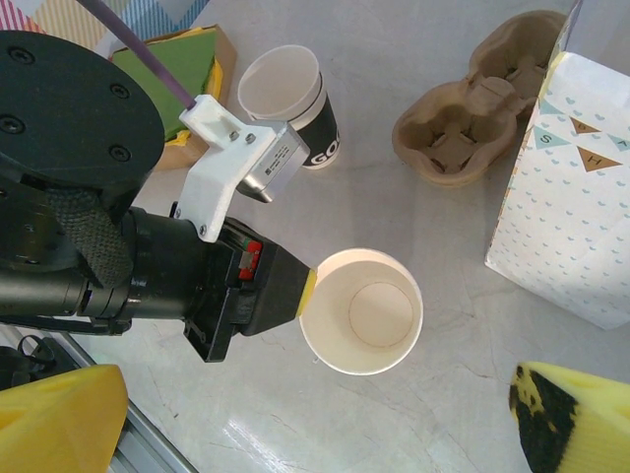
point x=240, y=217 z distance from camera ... 0.498 meters
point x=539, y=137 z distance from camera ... 0.178 meters
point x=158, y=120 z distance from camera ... 0.136 meters
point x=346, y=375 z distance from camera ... 0.384 meters
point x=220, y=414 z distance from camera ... 0.414 meters
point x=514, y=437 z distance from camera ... 0.320 meters
